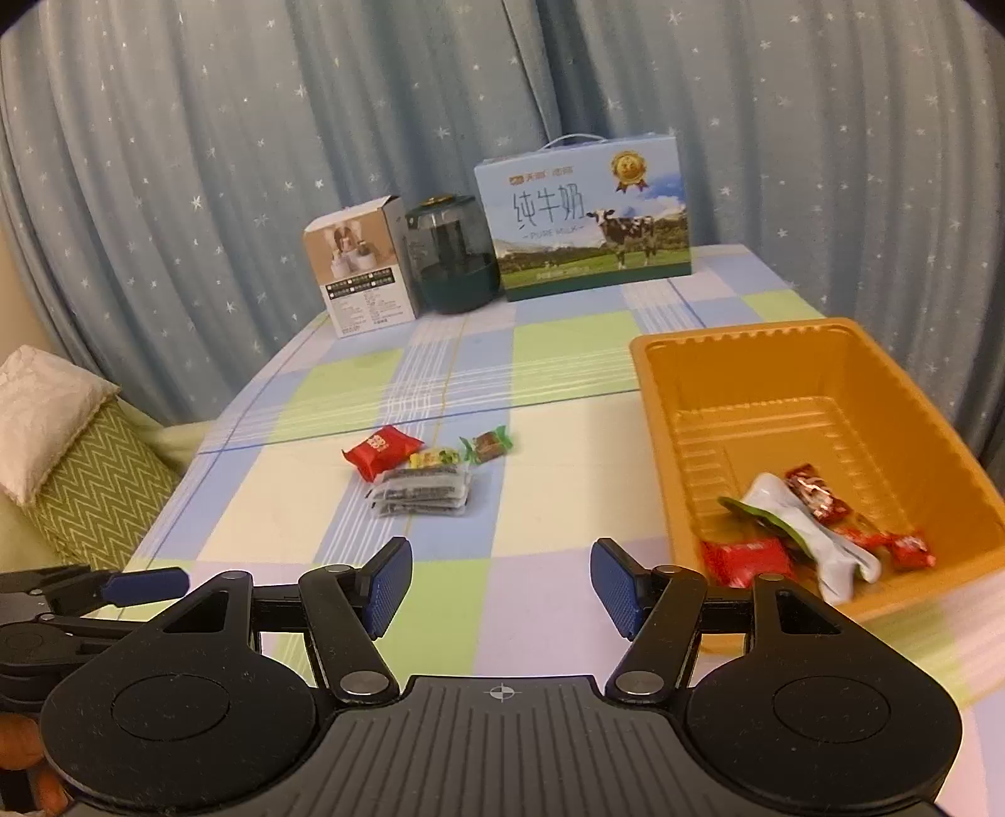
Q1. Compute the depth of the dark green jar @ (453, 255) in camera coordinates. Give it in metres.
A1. 0.636 m

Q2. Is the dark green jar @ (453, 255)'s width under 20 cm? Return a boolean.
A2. True

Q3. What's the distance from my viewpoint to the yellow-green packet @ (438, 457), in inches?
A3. 15.9 in

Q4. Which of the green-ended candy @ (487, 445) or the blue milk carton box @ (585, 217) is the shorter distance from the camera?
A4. The green-ended candy

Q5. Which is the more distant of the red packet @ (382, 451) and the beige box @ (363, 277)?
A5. The beige box

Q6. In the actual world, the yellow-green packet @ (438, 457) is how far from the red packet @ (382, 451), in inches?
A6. 2.1 in

